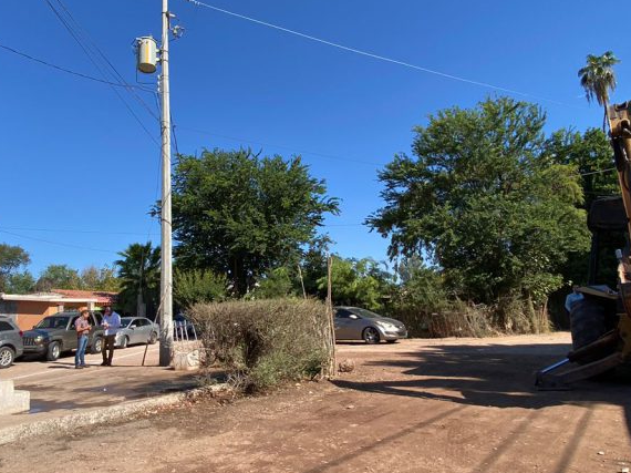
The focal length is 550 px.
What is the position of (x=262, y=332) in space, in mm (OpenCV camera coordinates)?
(-922, 1646, 9204)

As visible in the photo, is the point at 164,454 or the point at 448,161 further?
the point at 448,161

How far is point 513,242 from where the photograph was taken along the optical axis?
2685cm

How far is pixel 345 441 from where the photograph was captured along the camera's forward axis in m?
5.84

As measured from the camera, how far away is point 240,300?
9.70 m

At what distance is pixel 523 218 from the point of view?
2684 cm

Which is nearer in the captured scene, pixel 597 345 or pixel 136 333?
pixel 597 345

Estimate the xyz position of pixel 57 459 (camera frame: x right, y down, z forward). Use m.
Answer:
(-2.65, 2.28, 5.32)

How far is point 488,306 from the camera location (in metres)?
26.4

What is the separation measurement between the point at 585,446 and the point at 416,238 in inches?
922

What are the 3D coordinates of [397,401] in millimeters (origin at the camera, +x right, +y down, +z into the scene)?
(1182, 2437, 8139)

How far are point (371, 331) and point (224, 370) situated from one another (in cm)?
1273

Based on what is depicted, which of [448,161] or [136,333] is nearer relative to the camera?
[136,333]

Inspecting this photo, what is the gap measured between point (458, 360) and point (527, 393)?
5.40 metres

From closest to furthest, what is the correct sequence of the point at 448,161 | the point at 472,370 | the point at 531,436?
the point at 531,436, the point at 472,370, the point at 448,161

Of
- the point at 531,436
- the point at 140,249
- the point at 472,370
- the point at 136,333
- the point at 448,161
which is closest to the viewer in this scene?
the point at 531,436

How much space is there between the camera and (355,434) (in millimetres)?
6128

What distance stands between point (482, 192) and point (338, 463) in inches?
1013

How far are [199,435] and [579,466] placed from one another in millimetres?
3875

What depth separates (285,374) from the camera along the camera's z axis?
939 cm

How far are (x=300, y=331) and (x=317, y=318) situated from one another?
610mm

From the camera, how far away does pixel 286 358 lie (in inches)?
367

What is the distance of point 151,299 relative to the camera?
4118 cm
